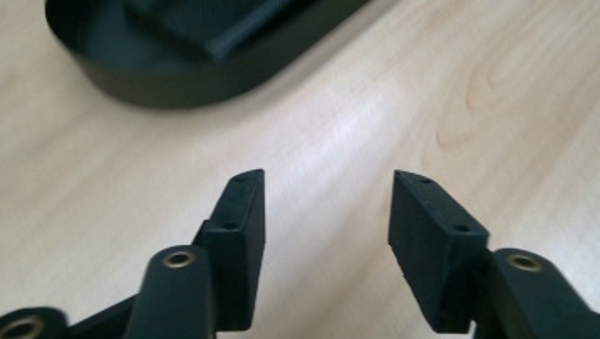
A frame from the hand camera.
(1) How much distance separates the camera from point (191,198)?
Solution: About 17.2 cm.
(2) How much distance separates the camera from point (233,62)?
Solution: About 18.1 cm.
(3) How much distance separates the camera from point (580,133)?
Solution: About 18.1 cm.
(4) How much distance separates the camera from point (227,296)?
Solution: About 7.9 cm.
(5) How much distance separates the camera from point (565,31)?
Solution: About 21.7 cm.
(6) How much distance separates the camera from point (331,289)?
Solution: About 14.9 cm.
